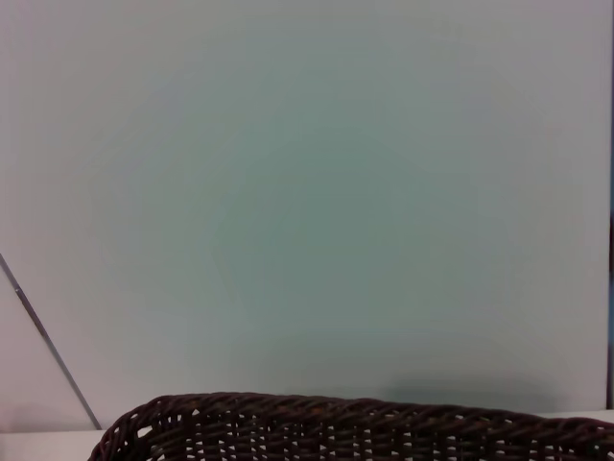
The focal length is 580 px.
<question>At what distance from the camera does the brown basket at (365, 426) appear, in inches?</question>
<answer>Roughly 16.1 in.</answer>
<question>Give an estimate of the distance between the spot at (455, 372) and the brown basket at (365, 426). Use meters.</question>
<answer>Roughly 0.117 m.</answer>
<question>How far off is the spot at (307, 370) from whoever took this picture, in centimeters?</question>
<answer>Roughly 50.9 cm.</answer>
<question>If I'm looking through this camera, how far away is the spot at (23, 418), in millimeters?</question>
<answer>Roughly 589 mm.</answer>
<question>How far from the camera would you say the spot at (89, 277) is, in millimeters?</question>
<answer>Roughly 476 mm.</answer>
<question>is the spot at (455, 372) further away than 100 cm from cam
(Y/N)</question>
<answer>N.</answer>
